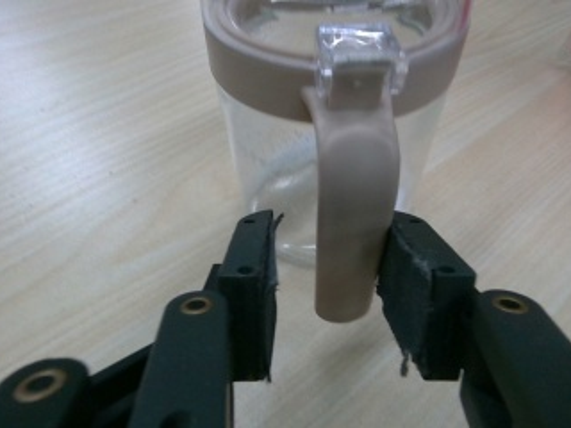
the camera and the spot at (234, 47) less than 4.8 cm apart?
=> No
